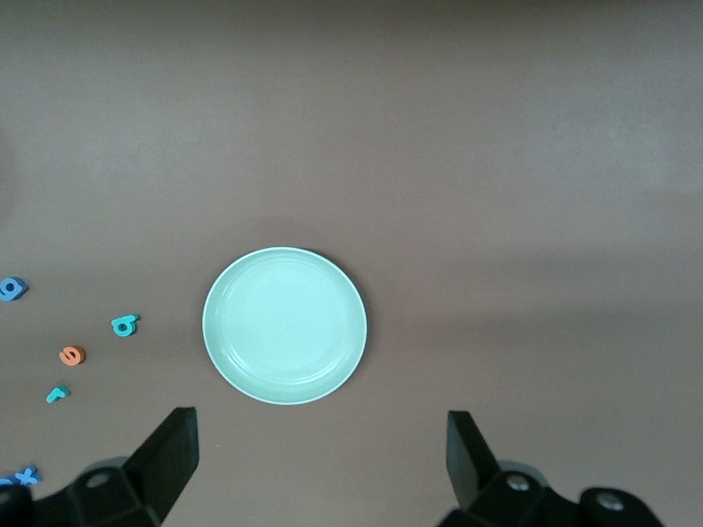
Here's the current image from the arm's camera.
(1) width check, the blue plate near [283, 315] vs 100 mm: is it wider
a. No
b. Yes
Solution: b. Yes
(2) How far does the camera sit from the blue plate near [283, 315]?
a. 531 mm
b. 114 mm
c. 246 mm
d. 53 mm
Solution: a. 531 mm
